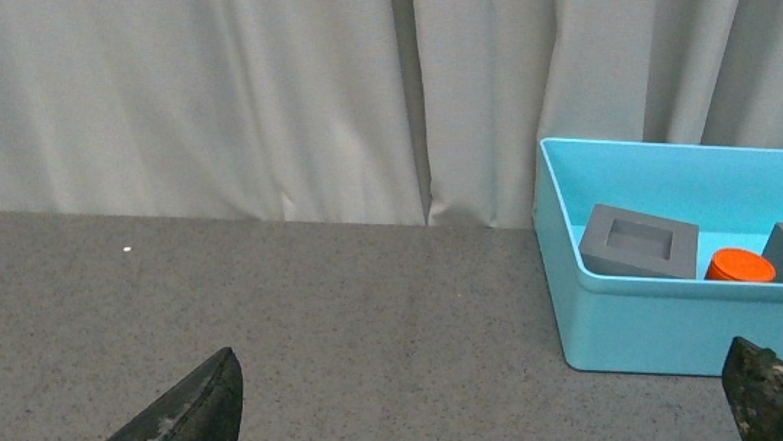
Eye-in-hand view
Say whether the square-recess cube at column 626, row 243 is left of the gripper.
no

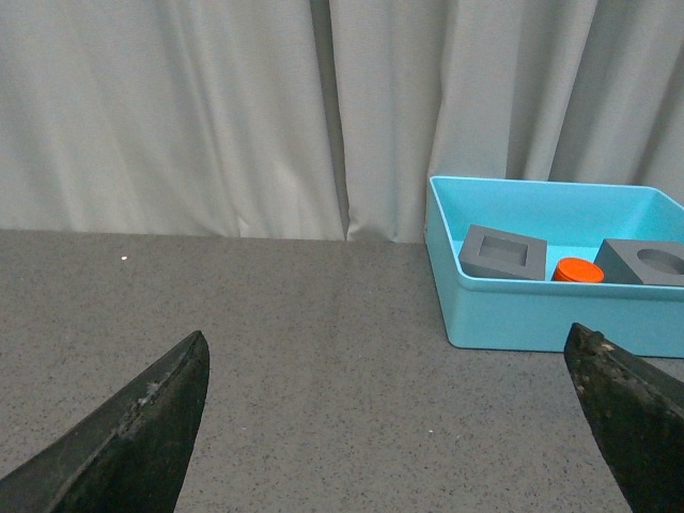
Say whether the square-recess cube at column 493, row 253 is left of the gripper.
no

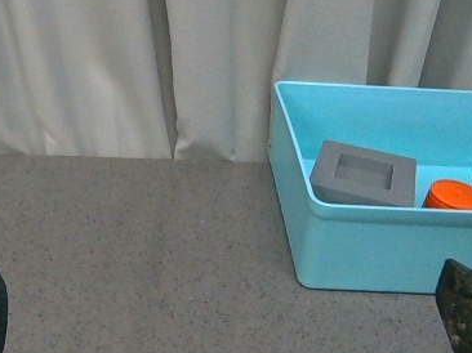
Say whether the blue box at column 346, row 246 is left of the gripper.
no

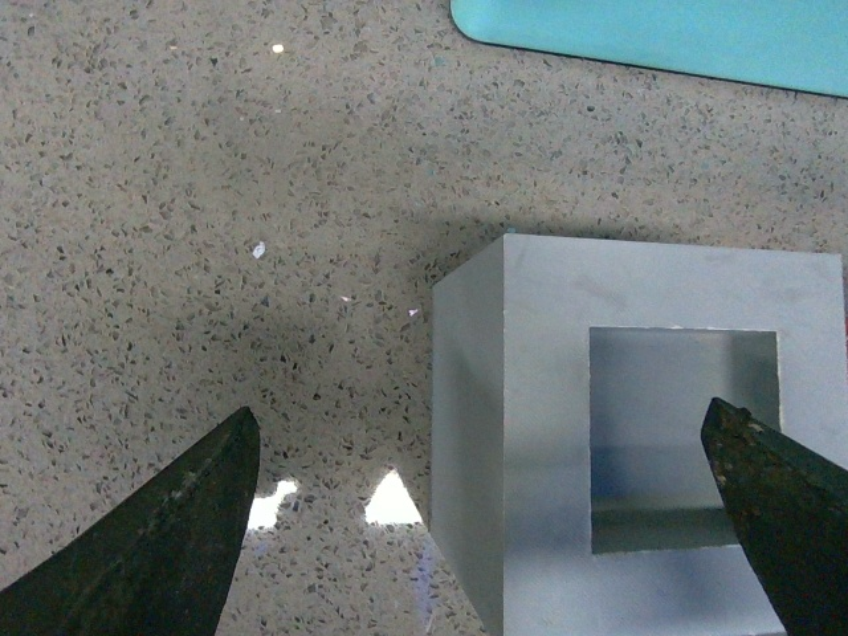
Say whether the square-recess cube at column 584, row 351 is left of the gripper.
no

